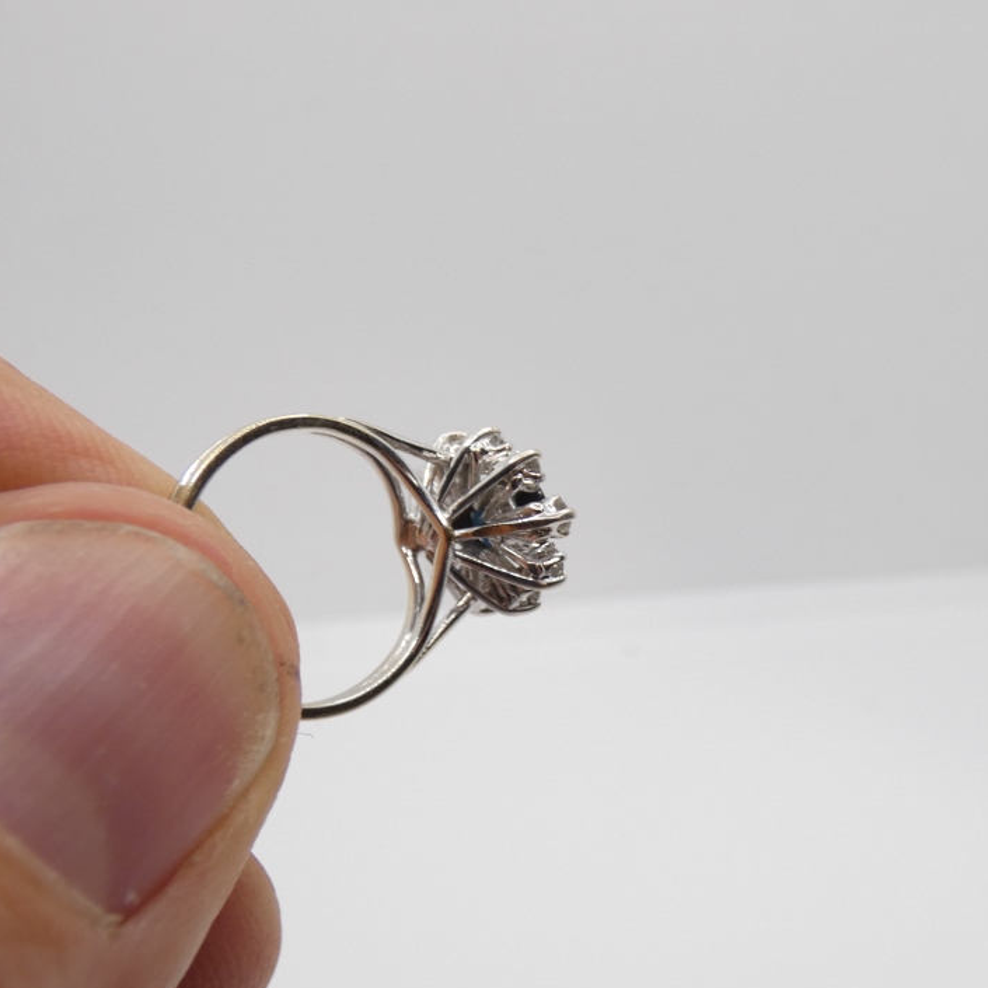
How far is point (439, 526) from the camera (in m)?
0.067
